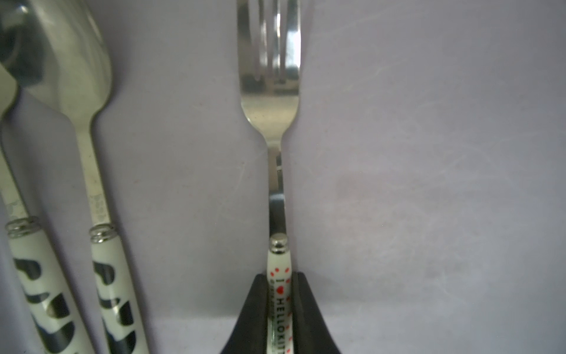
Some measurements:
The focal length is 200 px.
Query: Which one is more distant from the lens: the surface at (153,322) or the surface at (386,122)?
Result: surface at (153,322)
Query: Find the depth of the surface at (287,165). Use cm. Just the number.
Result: 8.6
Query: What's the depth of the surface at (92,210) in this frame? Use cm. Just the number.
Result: 8.6
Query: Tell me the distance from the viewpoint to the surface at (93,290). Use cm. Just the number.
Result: 9.8
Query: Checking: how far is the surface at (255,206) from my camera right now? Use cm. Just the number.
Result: 9.1
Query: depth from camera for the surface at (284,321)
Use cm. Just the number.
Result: 8.6
